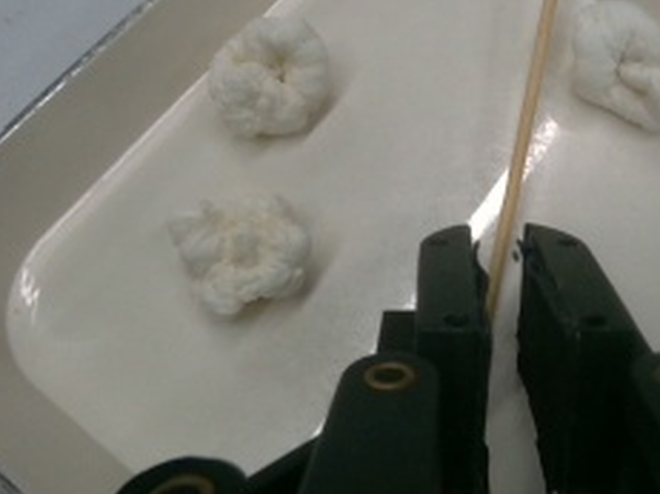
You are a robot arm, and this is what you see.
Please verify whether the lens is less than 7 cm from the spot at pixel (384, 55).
no
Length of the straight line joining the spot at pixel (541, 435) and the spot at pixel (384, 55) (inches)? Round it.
4 in
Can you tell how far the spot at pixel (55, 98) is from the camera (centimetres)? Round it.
12 cm
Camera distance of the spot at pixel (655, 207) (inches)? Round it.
4 in
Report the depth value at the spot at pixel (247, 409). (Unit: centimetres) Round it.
11 cm
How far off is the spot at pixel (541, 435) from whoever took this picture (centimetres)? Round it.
8 cm
